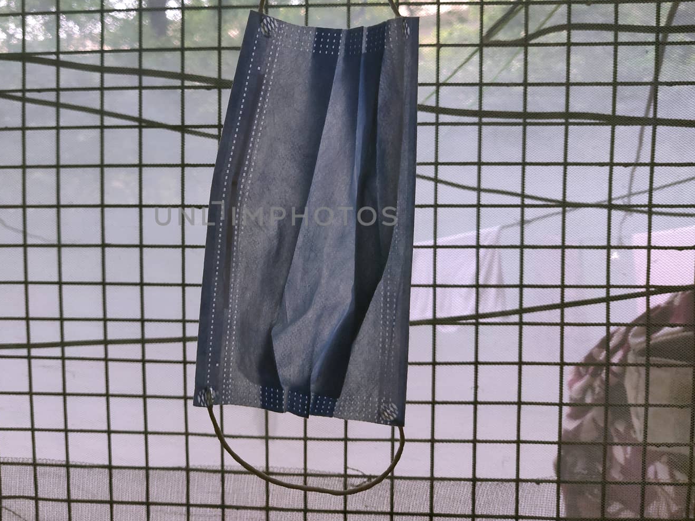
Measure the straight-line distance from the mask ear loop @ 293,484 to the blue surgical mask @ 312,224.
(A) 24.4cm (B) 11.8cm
B

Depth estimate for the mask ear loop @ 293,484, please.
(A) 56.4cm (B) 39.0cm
B

